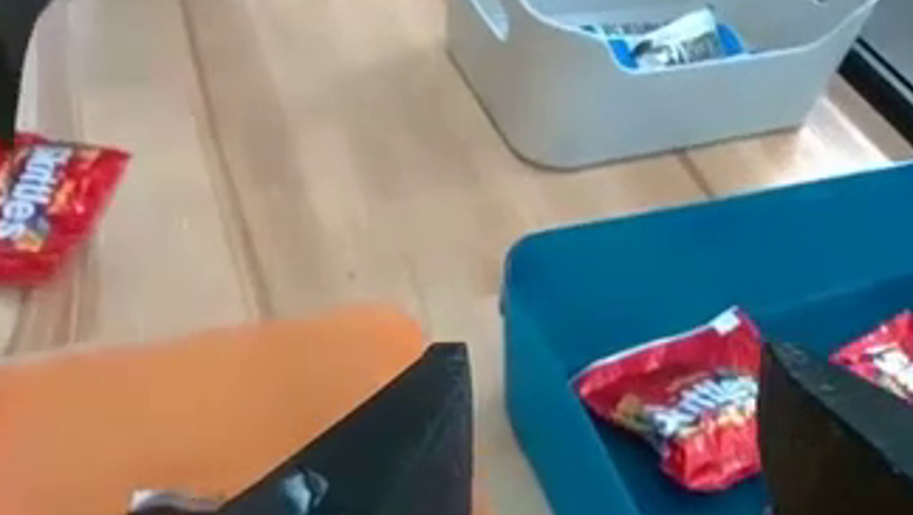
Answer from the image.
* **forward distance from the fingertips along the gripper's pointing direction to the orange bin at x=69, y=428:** 12.5 cm
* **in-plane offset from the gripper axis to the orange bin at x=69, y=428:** Left 14.7 cm and down 8.5 cm
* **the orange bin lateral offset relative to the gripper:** Left 14.7 cm
